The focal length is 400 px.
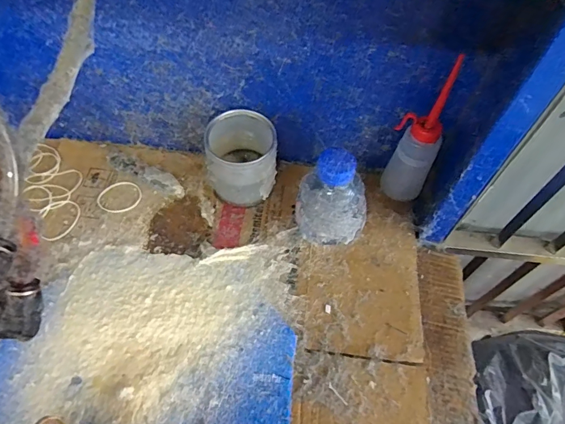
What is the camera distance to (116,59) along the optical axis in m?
0.437

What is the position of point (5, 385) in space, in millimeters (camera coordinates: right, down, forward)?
(-262, 164, 380)

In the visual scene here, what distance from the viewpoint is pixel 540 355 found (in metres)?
0.614

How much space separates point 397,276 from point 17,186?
0.396m

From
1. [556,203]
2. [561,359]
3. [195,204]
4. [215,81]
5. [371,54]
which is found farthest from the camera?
[556,203]

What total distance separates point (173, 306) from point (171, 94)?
0.798 ft

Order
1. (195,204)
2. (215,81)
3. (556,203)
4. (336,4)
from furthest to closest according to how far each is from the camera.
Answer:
(556,203) > (195,204) > (215,81) > (336,4)

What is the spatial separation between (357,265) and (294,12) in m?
0.277

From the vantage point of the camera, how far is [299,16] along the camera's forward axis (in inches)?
14.99

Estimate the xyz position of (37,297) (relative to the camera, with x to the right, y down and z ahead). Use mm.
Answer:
(-103, 36, 169)

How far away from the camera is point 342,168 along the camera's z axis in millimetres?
410

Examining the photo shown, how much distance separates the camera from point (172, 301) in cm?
42.6

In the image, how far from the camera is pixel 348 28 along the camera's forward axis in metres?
0.386

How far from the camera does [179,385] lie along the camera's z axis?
384 mm

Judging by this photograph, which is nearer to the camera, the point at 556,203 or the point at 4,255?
the point at 4,255

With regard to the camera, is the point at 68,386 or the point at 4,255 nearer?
the point at 4,255

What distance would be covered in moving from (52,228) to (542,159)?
676 millimetres

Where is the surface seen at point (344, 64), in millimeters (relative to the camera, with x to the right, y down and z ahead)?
(65, -155, 420)

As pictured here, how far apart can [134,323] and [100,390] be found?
66mm

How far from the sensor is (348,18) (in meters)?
0.378

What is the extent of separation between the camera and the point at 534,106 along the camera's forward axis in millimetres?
313

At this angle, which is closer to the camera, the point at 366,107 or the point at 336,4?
the point at 336,4

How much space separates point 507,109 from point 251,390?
0.335 m
